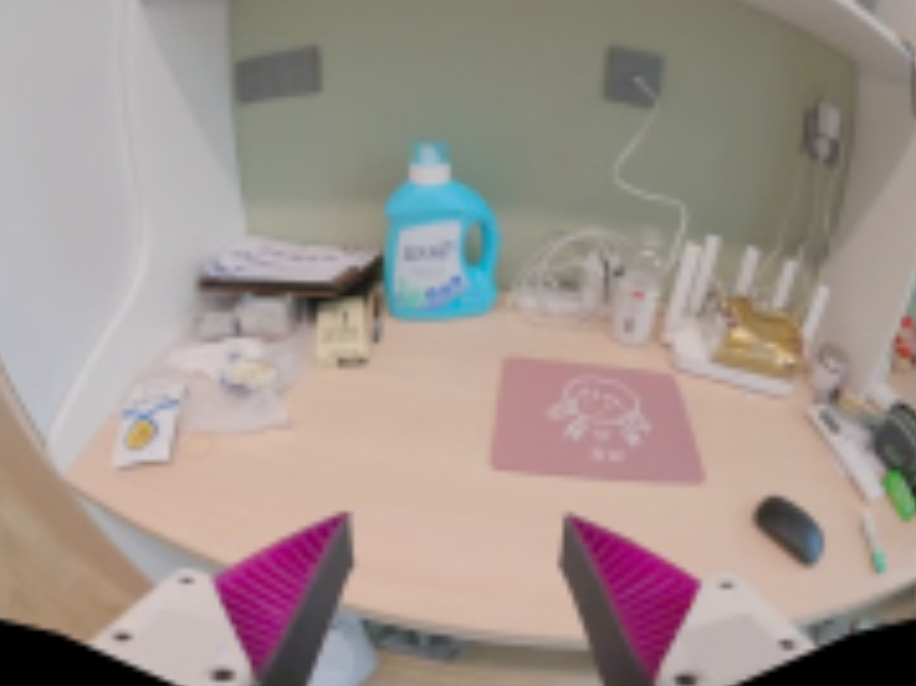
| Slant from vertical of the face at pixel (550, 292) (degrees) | 79 deg |
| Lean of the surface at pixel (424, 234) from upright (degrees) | 3 deg |
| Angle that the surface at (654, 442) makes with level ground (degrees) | 1 deg |
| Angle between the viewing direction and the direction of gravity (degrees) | 55 deg |
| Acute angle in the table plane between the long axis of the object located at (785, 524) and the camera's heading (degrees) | 35 deg |
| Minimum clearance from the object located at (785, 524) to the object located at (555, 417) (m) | 0.085 metres |
